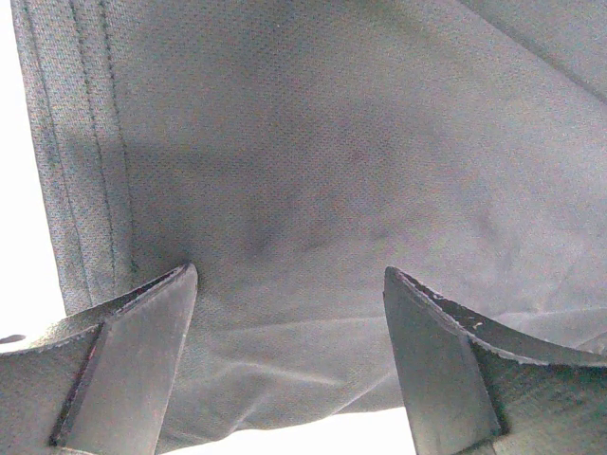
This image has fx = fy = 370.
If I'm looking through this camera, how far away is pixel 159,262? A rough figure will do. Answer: 143mm.
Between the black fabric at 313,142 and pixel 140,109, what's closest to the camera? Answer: Pixel 140,109.
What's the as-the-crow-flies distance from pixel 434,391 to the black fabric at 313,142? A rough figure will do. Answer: 88mm.
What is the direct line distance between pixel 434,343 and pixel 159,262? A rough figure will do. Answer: 103mm.
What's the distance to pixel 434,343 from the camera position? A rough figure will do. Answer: 92mm.
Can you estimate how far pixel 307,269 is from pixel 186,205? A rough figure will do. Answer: 63mm.
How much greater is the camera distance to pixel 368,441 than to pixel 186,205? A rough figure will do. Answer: 170mm.
